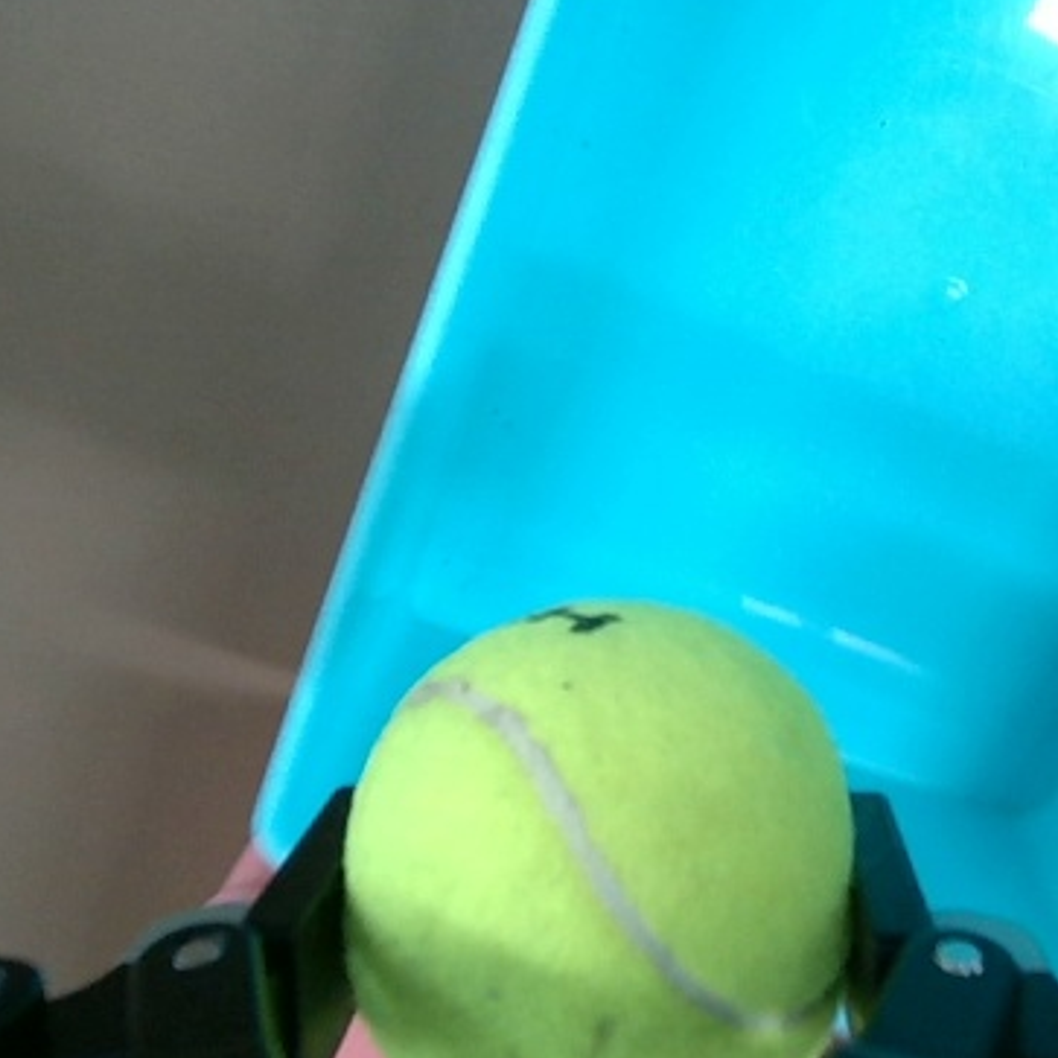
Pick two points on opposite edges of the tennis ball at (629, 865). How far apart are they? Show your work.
True size: about 5.8 cm
Opposite edges: (345, 865), (849, 865)
Apparent size = 849 - 345 = 504 px
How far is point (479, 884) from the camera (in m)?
0.119
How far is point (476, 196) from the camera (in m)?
0.185
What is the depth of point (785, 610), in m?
0.351
